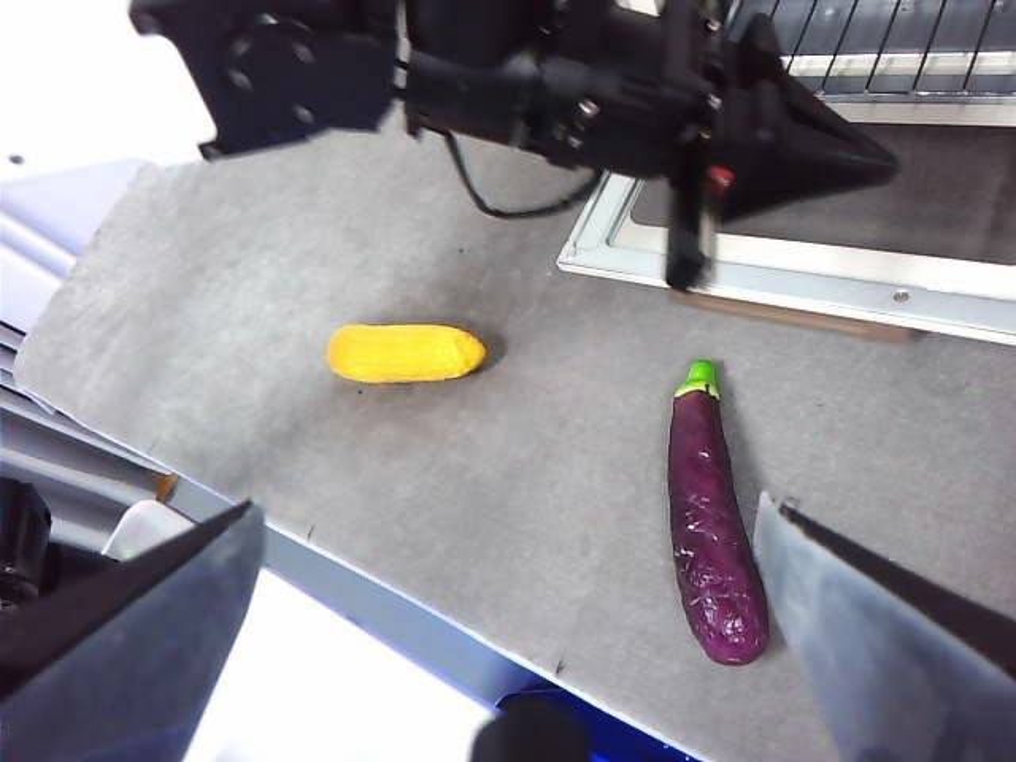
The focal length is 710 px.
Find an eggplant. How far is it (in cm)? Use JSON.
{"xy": [718, 575], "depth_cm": 34.6}
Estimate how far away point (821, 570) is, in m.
0.11
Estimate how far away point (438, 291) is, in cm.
56.7
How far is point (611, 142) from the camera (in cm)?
27.3
